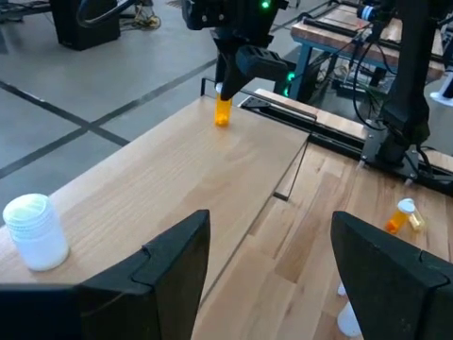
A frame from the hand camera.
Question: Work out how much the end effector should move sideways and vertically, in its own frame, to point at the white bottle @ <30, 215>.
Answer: 17.0 cm left, then 5.0 cm down

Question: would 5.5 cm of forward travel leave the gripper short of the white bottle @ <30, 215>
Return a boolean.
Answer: True

